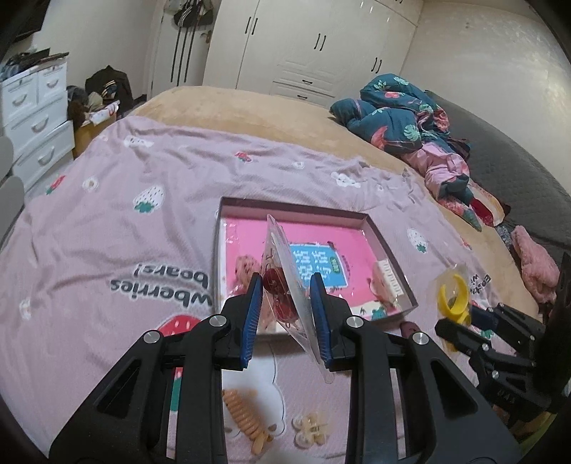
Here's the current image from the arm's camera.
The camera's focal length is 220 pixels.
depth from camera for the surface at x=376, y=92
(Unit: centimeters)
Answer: 112.9 centimeters, roughly.
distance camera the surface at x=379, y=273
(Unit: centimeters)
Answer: 33.1 centimeters.
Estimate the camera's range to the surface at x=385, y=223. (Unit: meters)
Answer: Around 0.487 meters.
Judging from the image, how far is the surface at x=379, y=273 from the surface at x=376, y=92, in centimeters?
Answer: Straight line: 131.1 centimeters.
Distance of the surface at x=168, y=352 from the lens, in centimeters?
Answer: It's roughly 6.2 centimeters from the lens.
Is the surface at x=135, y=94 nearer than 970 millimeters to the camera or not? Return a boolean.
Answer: False
